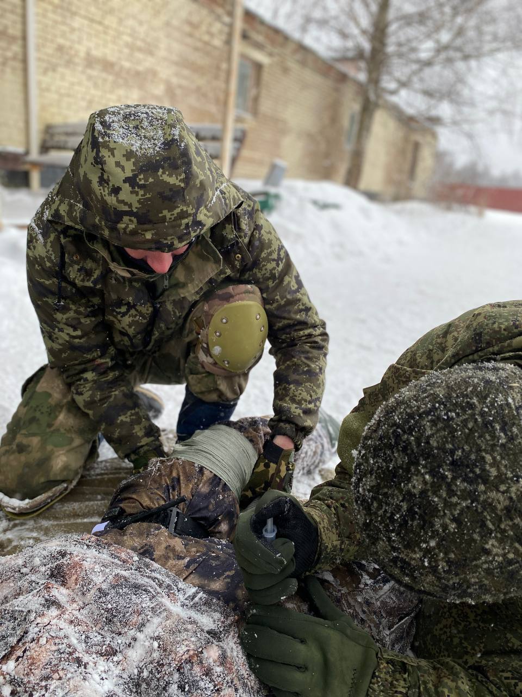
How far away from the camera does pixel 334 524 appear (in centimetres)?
124

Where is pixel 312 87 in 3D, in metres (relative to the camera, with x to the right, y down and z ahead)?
(1.23, -6.16, 12.67)

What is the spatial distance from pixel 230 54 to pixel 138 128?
5.17m

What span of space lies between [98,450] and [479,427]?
63.2 inches

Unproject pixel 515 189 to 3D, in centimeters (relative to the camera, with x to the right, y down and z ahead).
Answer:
(1274, -794, 2681)

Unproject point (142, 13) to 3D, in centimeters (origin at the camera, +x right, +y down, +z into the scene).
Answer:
(-170, -479, 768)

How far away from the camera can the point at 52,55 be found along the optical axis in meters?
6.85

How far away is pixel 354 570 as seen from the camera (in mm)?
1297

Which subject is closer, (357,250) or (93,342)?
(93,342)

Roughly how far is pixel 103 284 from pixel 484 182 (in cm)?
4464

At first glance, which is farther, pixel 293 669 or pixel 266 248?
pixel 266 248

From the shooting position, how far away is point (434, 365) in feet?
4.23

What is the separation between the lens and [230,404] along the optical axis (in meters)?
2.10

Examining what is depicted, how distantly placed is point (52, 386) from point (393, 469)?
1486mm

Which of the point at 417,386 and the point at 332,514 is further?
the point at 332,514

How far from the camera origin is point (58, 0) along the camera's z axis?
6.70 meters

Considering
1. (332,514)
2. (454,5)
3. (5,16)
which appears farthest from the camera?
(454,5)

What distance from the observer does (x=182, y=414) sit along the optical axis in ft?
6.92

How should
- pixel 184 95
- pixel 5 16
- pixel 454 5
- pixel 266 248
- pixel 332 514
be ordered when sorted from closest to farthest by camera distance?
pixel 332 514, pixel 266 248, pixel 5 16, pixel 184 95, pixel 454 5

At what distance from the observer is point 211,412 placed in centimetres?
205

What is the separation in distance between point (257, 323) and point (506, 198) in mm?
29206

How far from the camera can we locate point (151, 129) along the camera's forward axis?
1.41 m

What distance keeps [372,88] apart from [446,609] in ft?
43.9
